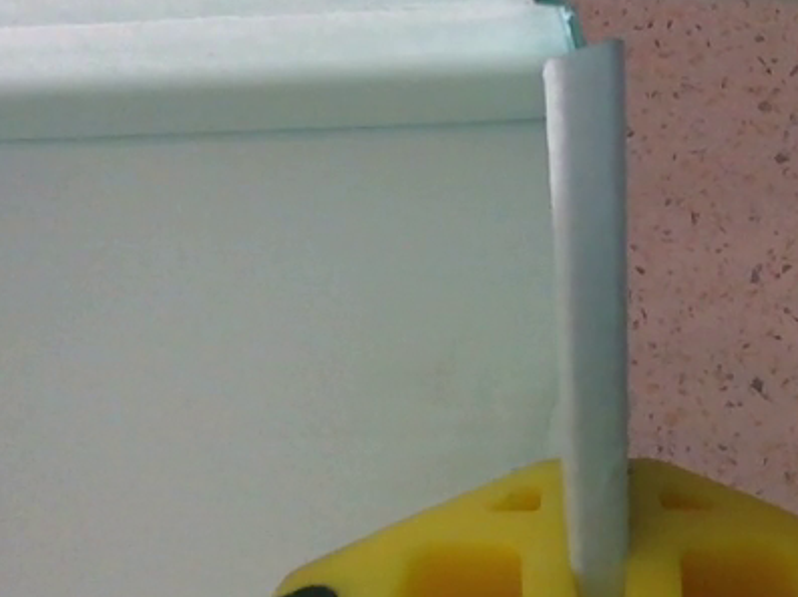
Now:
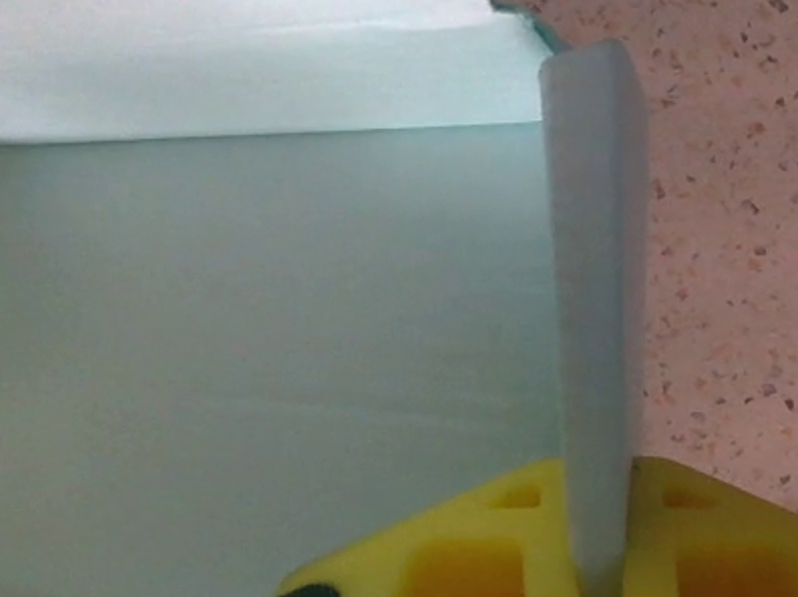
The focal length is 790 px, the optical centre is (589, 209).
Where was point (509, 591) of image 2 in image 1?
on the gripper
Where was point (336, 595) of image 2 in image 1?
on the gripper
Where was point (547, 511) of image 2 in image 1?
on the gripper
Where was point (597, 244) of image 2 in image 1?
moved
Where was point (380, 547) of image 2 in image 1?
on the gripper
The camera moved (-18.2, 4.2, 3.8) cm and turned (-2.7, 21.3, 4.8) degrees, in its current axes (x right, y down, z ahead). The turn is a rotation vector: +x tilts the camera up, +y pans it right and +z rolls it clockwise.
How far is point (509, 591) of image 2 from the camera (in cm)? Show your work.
Match in image 1: it moves with the camera, so can't triangulate
Depth ≈ 7.3 cm
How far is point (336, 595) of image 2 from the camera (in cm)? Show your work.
Match in image 1: it moves with the camera, so can't triangulate
Depth ≈ 6.3 cm
